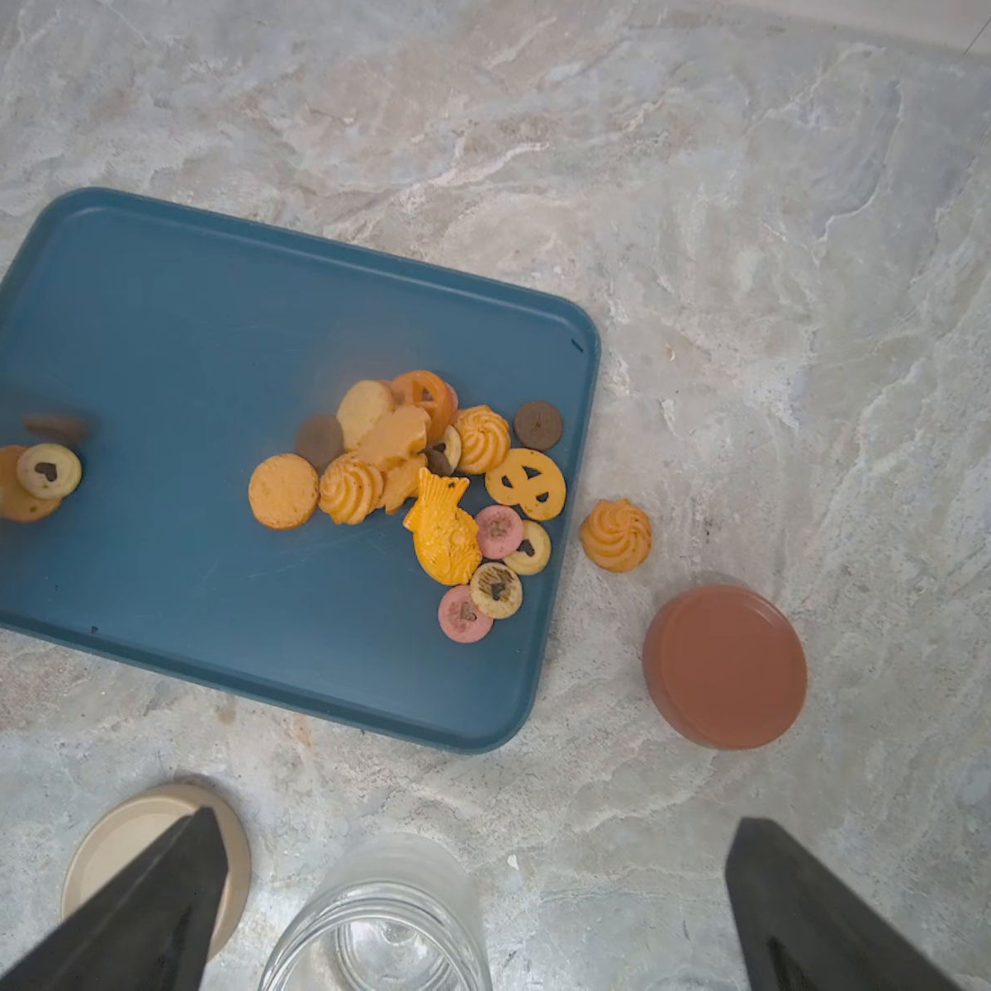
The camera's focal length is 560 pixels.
the reddish-brown lid depth along approach from the fingertips = 17.5 cm
the reddish-brown lid left/right of gripper = Right
